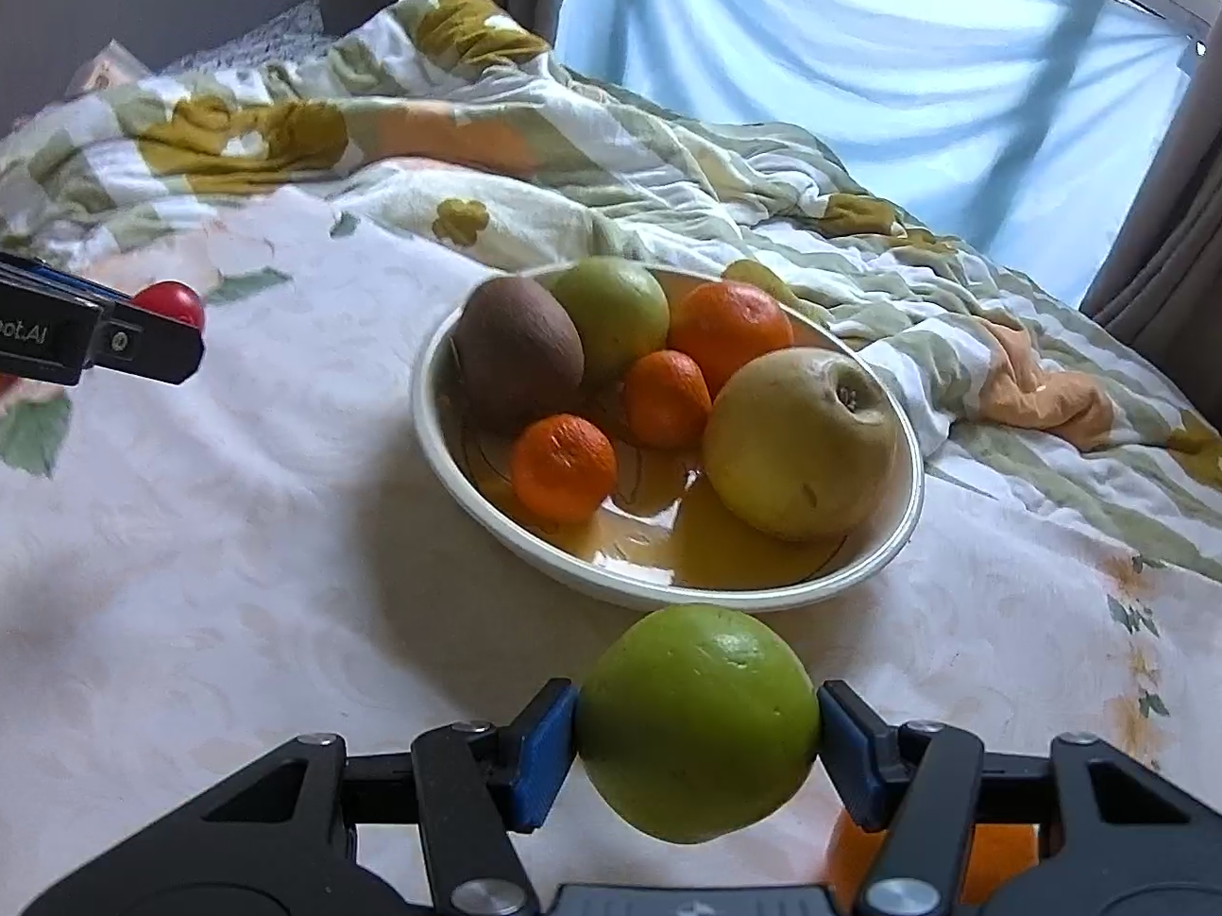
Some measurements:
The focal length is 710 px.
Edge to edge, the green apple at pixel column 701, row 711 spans 0.045 m.
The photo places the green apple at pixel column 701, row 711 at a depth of 0.116 m.
